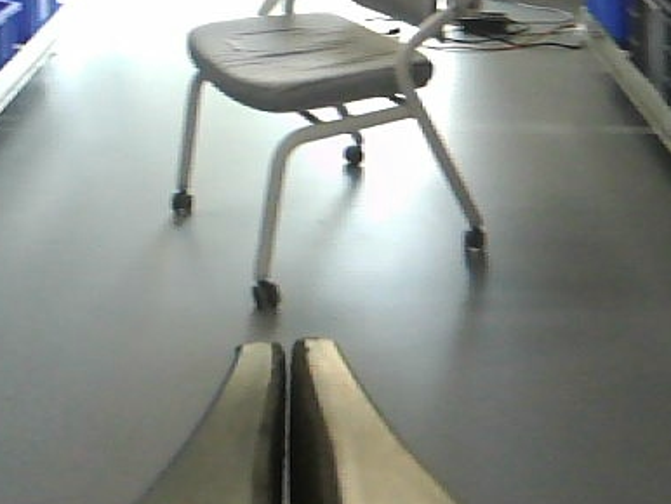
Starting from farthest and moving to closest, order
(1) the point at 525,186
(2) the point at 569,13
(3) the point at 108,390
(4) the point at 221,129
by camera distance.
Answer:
(2) the point at 569,13 > (4) the point at 221,129 > (1) the point at 525,186 > (3) the point at 108,390

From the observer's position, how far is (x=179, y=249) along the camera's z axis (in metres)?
1.926

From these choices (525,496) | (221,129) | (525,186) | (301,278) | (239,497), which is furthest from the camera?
(221,129)

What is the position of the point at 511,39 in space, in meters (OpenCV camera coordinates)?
(0.638, -0.777, 3.137)

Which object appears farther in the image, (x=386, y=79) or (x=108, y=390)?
(x=386, y=79)

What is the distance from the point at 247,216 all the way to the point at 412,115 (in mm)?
534

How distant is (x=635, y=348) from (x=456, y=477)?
479mm

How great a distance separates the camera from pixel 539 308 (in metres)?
1.741

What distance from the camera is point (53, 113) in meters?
2.596

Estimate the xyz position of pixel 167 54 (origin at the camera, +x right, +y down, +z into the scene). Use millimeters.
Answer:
(-610, -715, 3043)

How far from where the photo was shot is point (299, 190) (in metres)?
2.164

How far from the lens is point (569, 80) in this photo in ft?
9.089

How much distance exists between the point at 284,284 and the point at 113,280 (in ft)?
1.199

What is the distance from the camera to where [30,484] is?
4.398 ft

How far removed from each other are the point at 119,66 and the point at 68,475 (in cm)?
190.7

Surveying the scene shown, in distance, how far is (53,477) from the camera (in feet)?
4.447

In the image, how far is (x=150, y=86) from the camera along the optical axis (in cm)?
278.4

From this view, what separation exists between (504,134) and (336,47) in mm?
822

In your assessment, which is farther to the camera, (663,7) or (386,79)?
(663,7)

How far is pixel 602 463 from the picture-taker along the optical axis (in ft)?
4.570

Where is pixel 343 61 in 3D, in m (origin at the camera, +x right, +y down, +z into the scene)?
(0.014, -0.379, 1.692)

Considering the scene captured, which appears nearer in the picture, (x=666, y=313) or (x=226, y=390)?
(x=226, y=390)

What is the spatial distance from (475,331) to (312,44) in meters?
0.679
